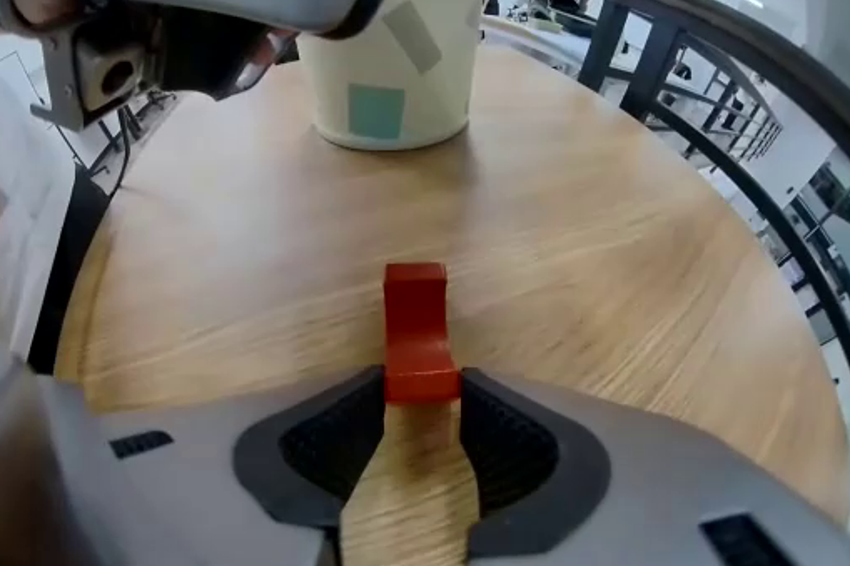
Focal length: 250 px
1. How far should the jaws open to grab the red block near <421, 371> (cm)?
3.1 centimeters
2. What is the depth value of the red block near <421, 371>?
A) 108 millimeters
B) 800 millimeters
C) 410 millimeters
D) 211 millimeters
A)
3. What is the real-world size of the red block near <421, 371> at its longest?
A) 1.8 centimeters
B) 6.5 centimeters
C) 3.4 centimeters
B)
